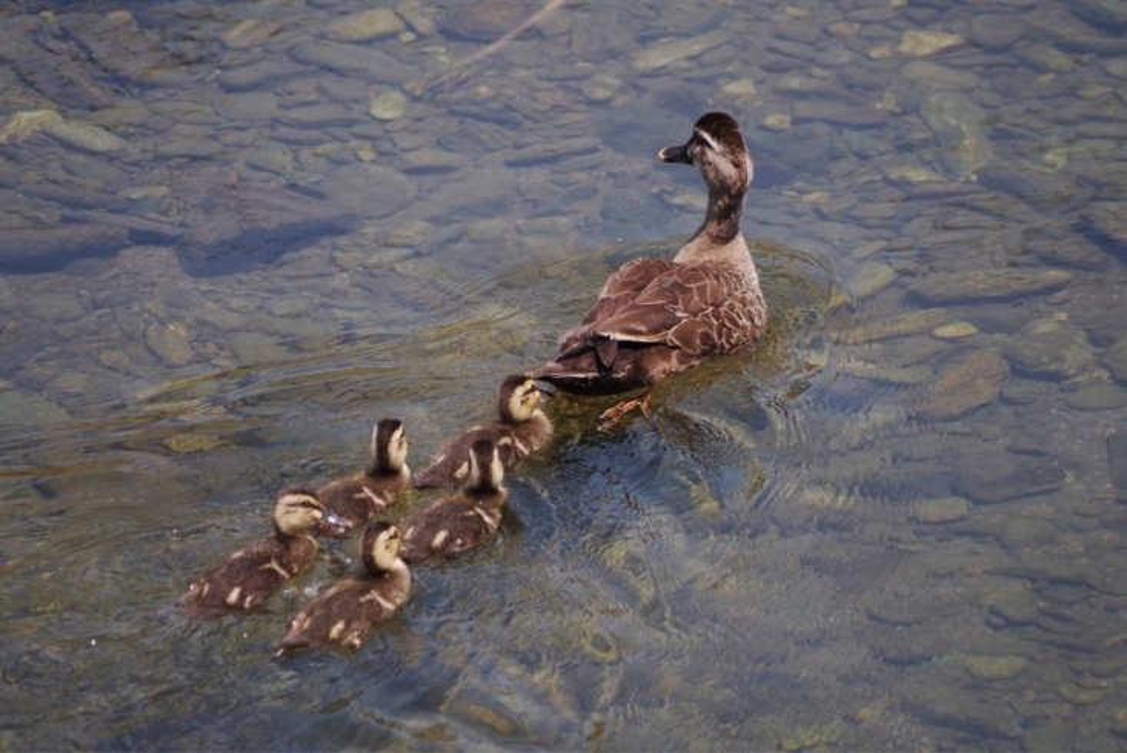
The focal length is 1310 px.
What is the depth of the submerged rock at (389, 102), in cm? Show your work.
Endpoints: (369, 104), (409, 104)
True size ≈ 34.0 cm
Apparent size = 409 − 369 = 40 px
Distance from the camera = focal length × true size / apparent size = 1310 × 34.0 / 40 = 1113.5 cm
